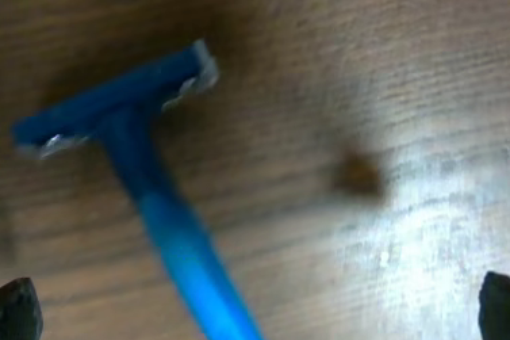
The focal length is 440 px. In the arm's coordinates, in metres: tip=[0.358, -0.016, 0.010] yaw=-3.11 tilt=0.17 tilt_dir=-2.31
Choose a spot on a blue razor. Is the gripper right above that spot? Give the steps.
Blue razor: at (146, 171)
Spot straight below the gripper: (233, 252)
Offset right in the image ≈ -0.021 m
Offset up in the image ≈ 0.026 m
Image right, in the arm's axes = (cos(yaw), sin(yaw)) = (cos(-3.11), sin(-3.11)) = (-1.000, -0.032)
Image up, in the arm's axes = (-sin(yaw), cos(yaw)) = (0.032, -1.000)
Move = offset right × image right + offset up × image up = -0.021 × (-1.000, -0.032) + 0.026 × (0.032, -1.000) = (0.022, -0.025) m
Goal = tip + move = (0.358, -0.016) + (0.022, -0.025) = (0.380, -0.041) m
Distance to move = √(0.022² + (-0.025)²) = 0.033 m
Lined up (within 0.02 m)? 0.033 ≥ 0.02, so no
